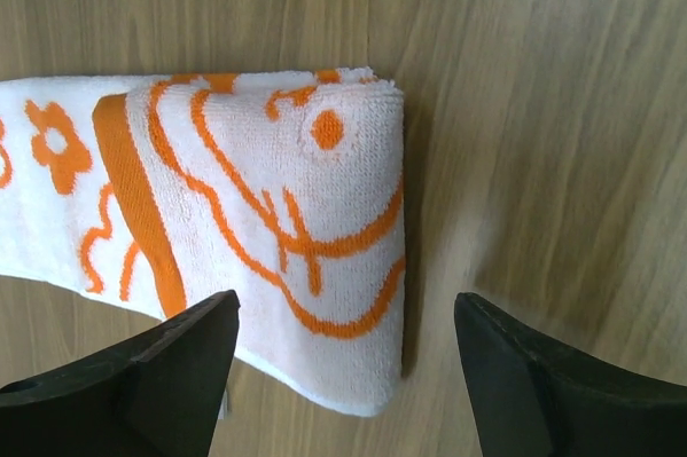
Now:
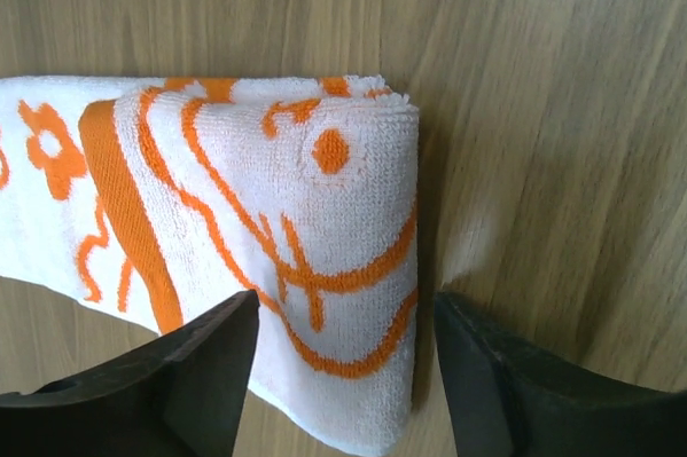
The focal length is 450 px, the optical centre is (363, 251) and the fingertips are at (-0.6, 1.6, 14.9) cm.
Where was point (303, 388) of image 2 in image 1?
[302, 353]
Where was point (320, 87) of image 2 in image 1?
[315, 78]
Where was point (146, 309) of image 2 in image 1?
[149, 295]
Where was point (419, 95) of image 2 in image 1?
[403, 84]
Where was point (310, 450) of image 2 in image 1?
[307, 419]
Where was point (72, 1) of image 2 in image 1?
[80, 7]
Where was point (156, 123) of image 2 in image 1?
[166, 112]
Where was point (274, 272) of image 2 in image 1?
[275, 244]
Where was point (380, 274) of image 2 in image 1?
[372, 240]
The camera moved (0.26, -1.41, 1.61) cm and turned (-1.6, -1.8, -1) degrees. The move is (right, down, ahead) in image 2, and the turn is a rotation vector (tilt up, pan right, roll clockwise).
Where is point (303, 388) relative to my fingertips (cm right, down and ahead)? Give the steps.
Match in image 1: (302, 353)
Lens distortion: small
Corrected for the turn = (302, 353) rotated by (1.6, 1.8, 1) degrees = (315, 339)
Shift in y = 339 - 388 = -49 px
Pixels from centre = 339 - 251 = 88 px
Depth = (focal length × move down - pixels from centre × move ahead) / shift = (450 × (-1.41) - 88 × 1.61) / (-49) = (-634.5 - 141.68) / (-49) = -776.18 / (-49) = 15.8 cm
Right of the camera = (x - centre x) × depth / focal length = (303 - 363) × 15.8 / 450 = -2.1 cm
Down from the camera = (y - centre y) × depth / focal length = (388 - 251) × 15.8 / 450 = 4.8 cm
Offset = (right, down, depth) - fingertips = (-2.1, 4.8, 15.8) - (-0.6, 1.6, 14.9) = (-1.5, 3.2, 0.9) cm
Between the fingers? no
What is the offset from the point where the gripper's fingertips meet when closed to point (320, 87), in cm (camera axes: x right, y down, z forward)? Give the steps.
Match in image 1: (315, 78)
Lens distortion: small
Corrected for the turn = (315, 78) rotated by (1.6, 1.8, 1) degrees = (332, 63)
Shift in y = 63 - 87 = -24 px
Pixels from centre = 63 - 251 = -188 px
Depth = (focal length × move down - pixels from centre × move ahead) / shift = (450 × (-1.41) - (-188) × 1.61) / (-24) = (-634.5 - (-302.68)) / (-24) = -331.82 / (-24) = 13.8 cm
Right of the camera = (x - centre x) × depth / focal length = (320 - 363) × 13.8 / 450 = -1.3 cm
Down from the camera = (y - centre y) × depth / focal length = (87 - 251) × 13.8 / 450 = -5.0 cm
Offset = (right, down, depth) - fingertips = (-1.3, -5.0, 13.8) - (-0.6, 1.6, 14.9) = (-0.7, -6.6, -1.1) cm
Between the fingers? no
